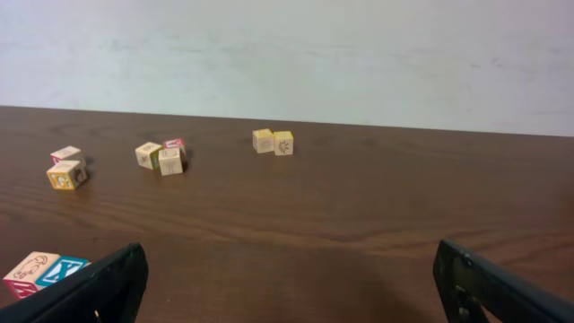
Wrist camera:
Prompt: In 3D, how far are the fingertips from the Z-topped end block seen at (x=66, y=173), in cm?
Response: 41.4

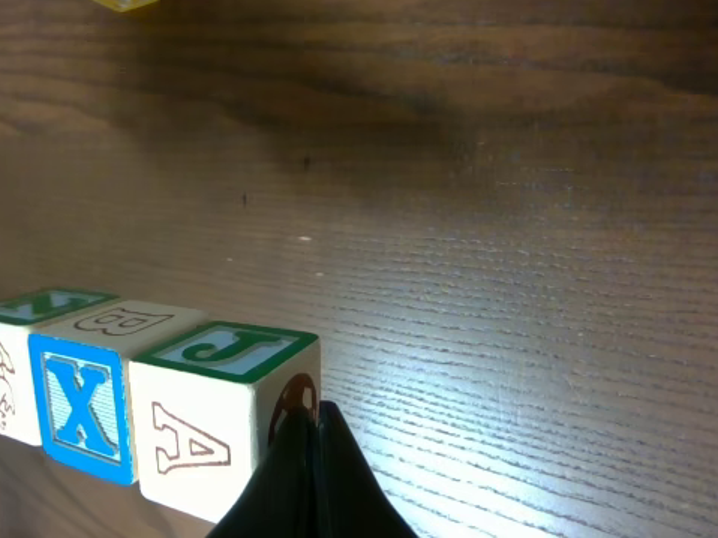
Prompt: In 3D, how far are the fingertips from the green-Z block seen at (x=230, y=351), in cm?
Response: 2.3

